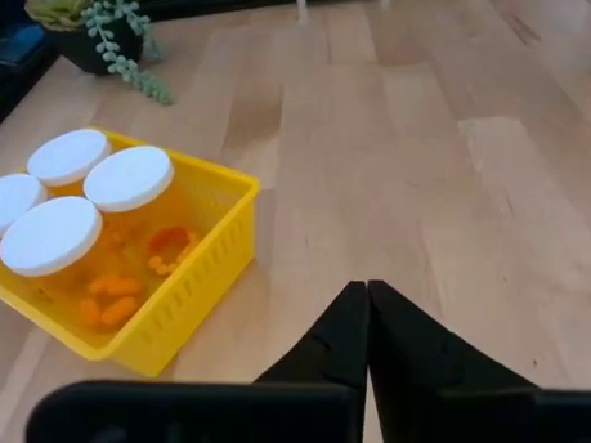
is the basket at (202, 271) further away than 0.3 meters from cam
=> No
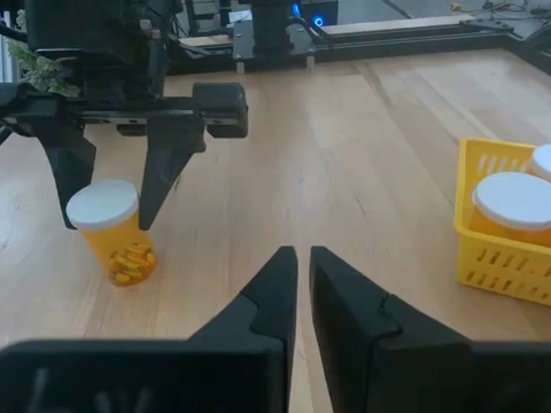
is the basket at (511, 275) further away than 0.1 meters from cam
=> Yes
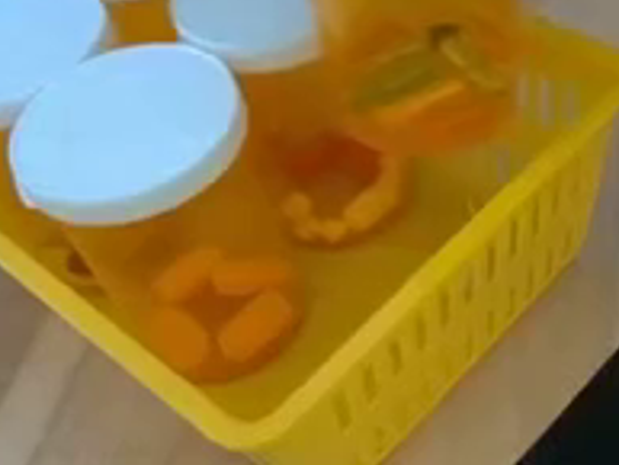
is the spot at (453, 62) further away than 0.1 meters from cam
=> Yes
